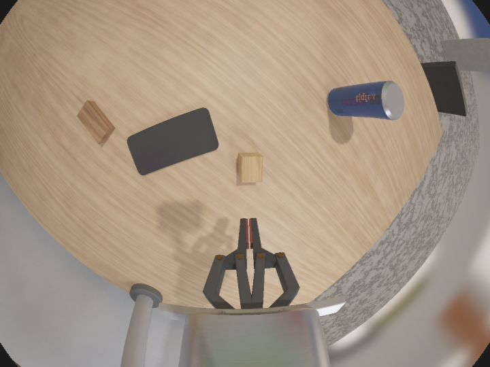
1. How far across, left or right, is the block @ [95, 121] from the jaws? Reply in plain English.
For the fingers to line up with the block @ [95, 121], the hand should shift 9.4 inches to the left.
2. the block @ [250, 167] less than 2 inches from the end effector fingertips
No.
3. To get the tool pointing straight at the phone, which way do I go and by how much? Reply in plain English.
The end effector points straight at the phone after shifting 4.4 inches to the left and 1.7 inches up.
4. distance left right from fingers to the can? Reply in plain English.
The arm's lateral step to align the jaws with the can is 6.3 inches to the right.
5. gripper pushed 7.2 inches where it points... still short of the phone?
No.
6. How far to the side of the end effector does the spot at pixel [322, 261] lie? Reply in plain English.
To line the gripper up with the spot at pixel [322, 261], it needs to move 7.8 inches to the right.
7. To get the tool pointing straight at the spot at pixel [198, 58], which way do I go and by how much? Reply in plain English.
In its own frame, the gripper should go toward the spot at pixel [198, 58] by 2.9 inches to the left and 6.7 inches up.
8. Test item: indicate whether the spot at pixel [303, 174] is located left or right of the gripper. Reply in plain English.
With the gripper as reference, the spot at pixel [303, 174] sits to the right.
